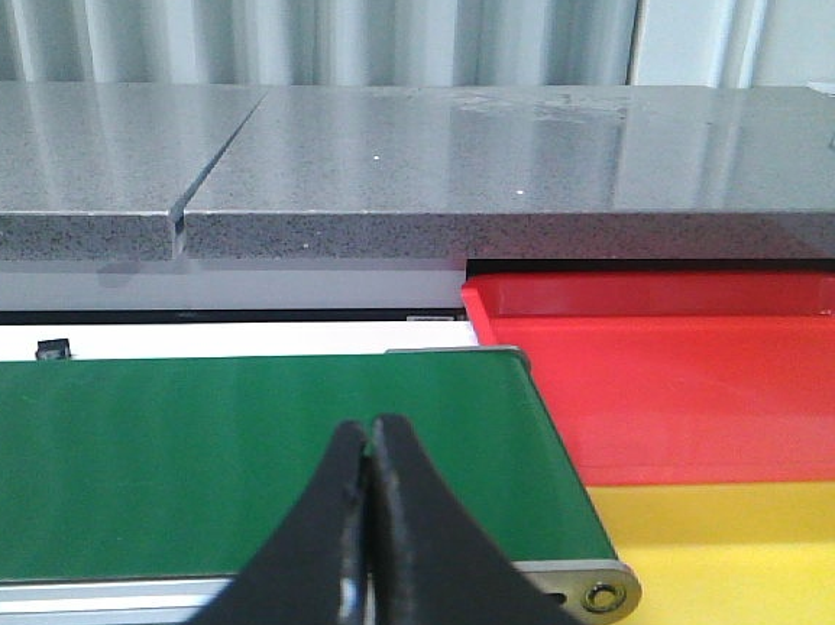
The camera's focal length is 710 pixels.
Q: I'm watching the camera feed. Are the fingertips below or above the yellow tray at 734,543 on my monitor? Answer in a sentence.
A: The fingertips appear above the yellow tray at 734,543 in the image.
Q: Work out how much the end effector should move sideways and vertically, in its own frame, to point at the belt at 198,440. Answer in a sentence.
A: The alignment correction needed for the belt at 198,440 in the tool frame is 8 centimeters to the left and 11 centimeters down.
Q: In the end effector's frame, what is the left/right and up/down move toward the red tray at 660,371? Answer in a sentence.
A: The in-plane displacement from the gripper axis to the red tray at 660,371 amounts to 20 centimeters to the right and 16 centimeters down.
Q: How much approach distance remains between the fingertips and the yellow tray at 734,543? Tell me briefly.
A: About 19 centimeters, forward only.
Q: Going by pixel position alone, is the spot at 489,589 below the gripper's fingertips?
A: Yes.
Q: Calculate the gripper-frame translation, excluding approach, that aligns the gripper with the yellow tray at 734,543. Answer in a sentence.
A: It needs 17 centimeters to the right and 17 centimeters down.
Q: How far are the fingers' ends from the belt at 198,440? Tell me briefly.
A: 22 centimeters away.
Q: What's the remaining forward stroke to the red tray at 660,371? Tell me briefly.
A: Approx. 35 centimeters.
